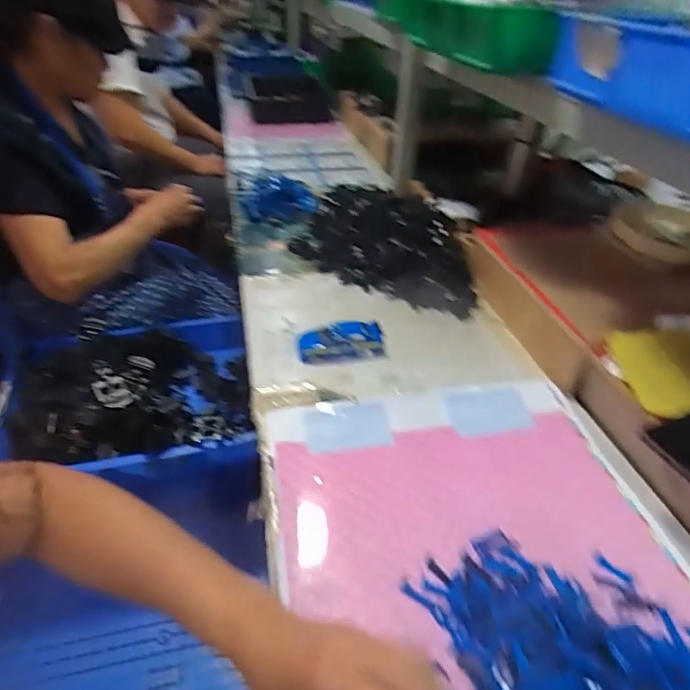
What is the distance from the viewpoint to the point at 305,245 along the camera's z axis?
103.9 centimetres

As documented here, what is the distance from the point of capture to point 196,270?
1319mm

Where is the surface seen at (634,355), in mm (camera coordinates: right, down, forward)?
(373, 14, 636)

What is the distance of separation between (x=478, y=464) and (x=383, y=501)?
13.1 centimetres

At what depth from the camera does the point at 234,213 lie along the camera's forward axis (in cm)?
118.6

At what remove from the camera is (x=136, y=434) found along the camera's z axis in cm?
89.4

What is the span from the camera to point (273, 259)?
99.3 centimetres

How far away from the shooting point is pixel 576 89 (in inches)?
22.55

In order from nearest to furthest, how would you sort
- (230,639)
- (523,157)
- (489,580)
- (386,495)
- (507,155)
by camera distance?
(230,639) < (489,580) < (386,495) < (523,157) < (507,155)

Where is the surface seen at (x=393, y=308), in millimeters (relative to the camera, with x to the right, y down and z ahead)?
(87, -65, 879)

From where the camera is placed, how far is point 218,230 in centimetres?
180.4

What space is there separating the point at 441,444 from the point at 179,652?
0.60m

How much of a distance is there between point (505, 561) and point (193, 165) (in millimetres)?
1718

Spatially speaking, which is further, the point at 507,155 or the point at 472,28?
the point at 507,155

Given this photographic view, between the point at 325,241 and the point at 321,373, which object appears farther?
the point at 325,241

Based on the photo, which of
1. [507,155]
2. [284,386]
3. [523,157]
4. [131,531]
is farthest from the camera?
[507,155]

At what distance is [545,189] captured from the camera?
3.474ft

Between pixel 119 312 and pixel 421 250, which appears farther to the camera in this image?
pixel 119 312

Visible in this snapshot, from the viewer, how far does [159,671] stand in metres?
0.81

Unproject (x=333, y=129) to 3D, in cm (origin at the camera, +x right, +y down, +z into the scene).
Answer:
(-4.3, -80.5, 184.0)

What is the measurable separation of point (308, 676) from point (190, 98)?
257.0 centimetres

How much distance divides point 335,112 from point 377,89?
476mm

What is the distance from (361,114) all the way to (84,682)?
1.68 meters
